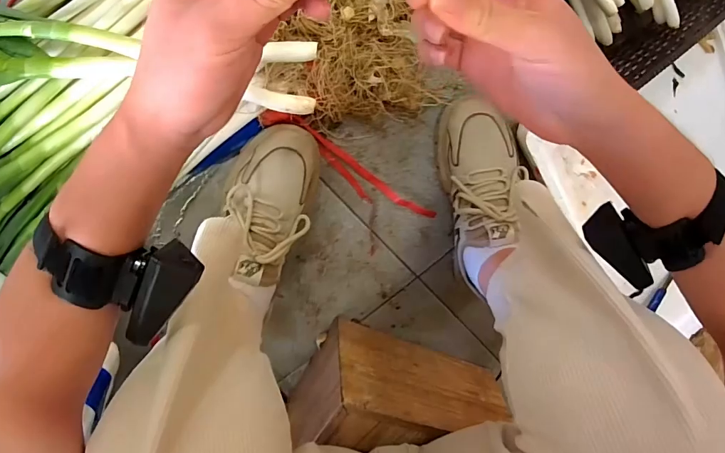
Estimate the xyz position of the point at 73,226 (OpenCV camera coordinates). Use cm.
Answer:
(-15.9, -0.1, 20.5)

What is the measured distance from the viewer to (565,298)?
12.48 inches

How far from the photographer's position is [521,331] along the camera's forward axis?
0.354 m

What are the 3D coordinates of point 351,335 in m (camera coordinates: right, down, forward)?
(-0.016, 0.156, 0.616)

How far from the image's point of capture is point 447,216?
2.001ft

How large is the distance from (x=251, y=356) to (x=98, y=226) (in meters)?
0.185

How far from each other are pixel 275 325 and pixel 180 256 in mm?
449

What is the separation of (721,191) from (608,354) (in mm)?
131

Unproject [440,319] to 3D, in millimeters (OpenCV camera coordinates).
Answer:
(122, 146, 674)

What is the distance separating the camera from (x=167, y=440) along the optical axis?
20.7 centimetres

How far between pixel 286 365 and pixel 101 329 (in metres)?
0.487

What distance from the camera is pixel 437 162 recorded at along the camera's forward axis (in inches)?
22.20

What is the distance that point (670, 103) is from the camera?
1.804 ft

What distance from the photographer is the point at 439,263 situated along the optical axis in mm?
635

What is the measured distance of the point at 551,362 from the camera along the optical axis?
0.983 ft

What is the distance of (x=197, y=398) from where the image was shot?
24.5 cm
